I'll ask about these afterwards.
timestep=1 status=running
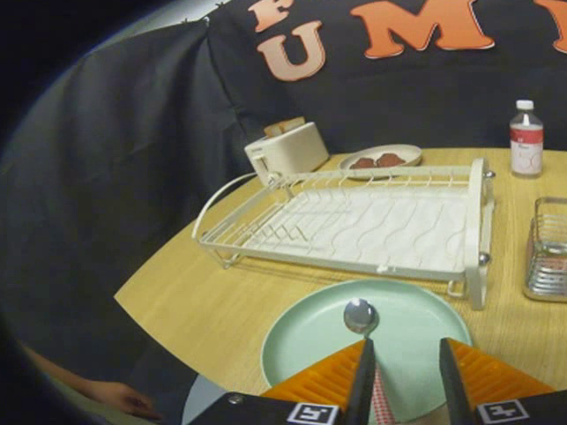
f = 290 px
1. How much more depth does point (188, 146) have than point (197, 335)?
71.6cm
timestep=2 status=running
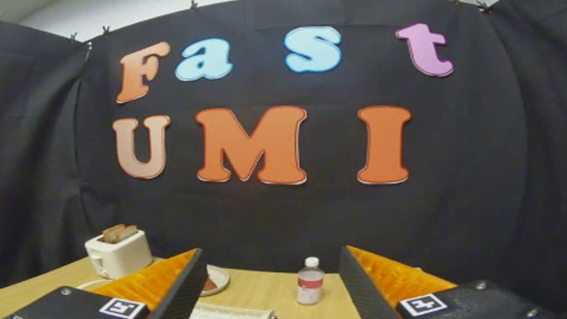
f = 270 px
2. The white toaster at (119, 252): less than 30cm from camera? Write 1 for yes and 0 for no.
0
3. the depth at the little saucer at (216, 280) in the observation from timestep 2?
73.0cm
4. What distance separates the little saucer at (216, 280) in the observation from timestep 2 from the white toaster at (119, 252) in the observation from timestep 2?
30.8cm
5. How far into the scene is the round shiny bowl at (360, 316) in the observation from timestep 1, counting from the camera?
24.8cm
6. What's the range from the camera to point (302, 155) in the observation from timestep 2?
74.1cm
